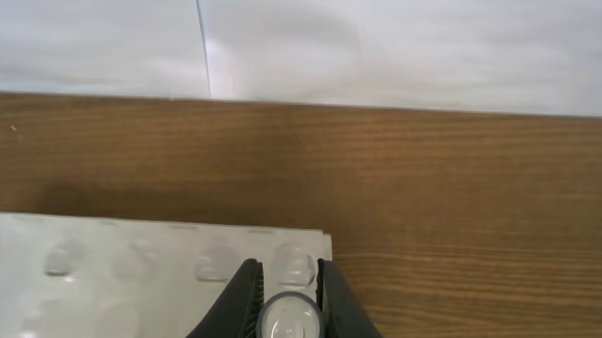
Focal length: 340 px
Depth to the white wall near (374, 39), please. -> About 247 millimetres
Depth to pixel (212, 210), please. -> About 236 millimetres
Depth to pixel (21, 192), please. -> About 227 millimetres
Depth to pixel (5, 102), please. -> About 265 millimetres
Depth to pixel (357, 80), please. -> About 278 millimetres
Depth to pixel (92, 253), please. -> About 126 millimetres
